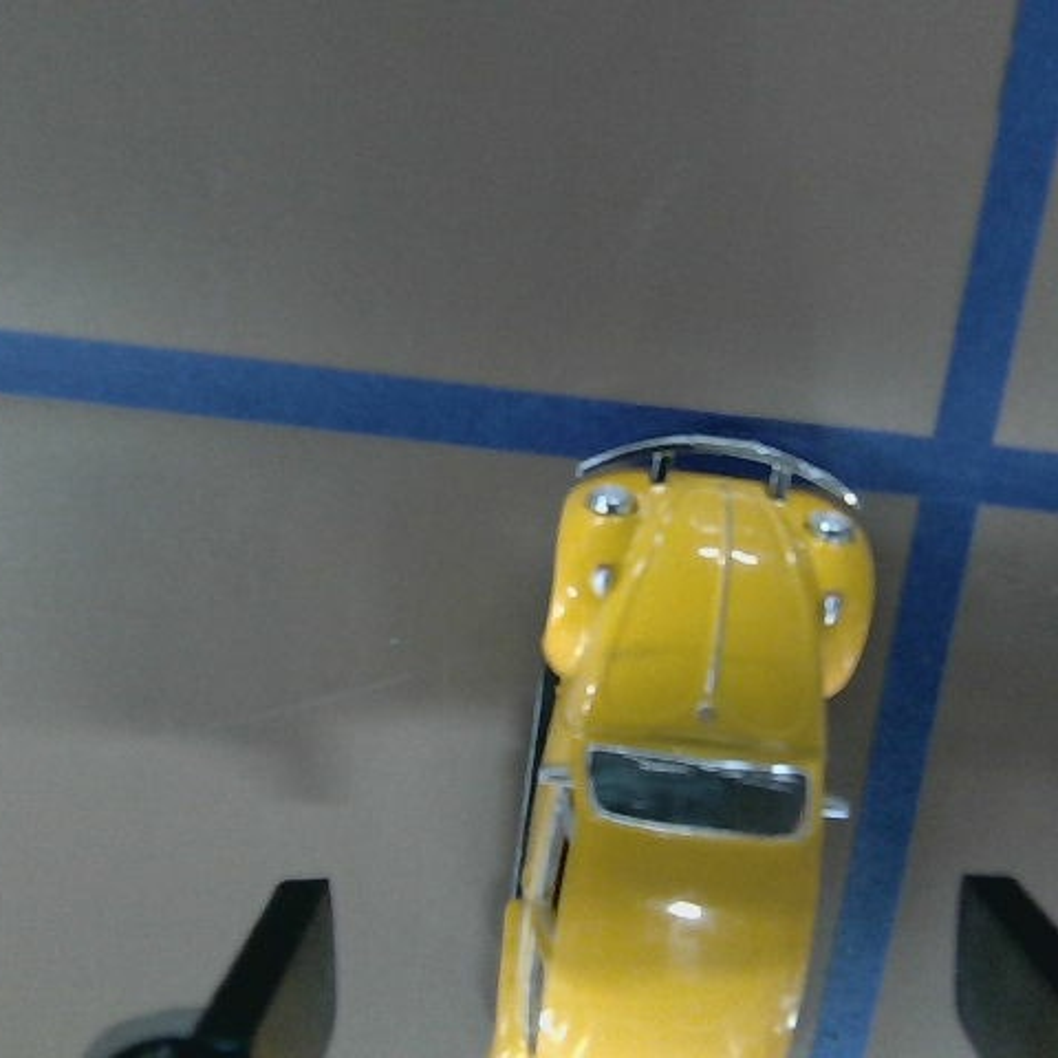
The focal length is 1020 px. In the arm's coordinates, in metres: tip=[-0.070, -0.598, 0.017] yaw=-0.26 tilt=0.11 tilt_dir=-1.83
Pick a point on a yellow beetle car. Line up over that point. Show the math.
Yellow beetle car: at (699, 816)
Going straight down, the gripper lands at: (651, 899)
Gap right in the image ≈ 0.005 m
Gap up in the image ≈ 0.023 m
Image right, in the arm's axes = (cos(yaw), sin(yaw)) = (cos(-0.26), sin(-0.26)) = (0.966, -0.257)
Image up, in the arm's axes = (-sin(yaw), cos(yaw)) = (0.257, 0.966)
Move = gap right × image right + gap up × image up = 0.005 × (0.966, -0.257) + 0.023 × (0.257, 0.966) = (0.011, 0.021) m
New position = tip + move = (-0.070, -0.598) + (0.011, 0.021) = (-0.059, -0.577) m
Length of the move = √(0.011² + 0.021²) = 0.024 m
Lined up already (within 0.02 m)? 0.024 ≥ 0.02, so no
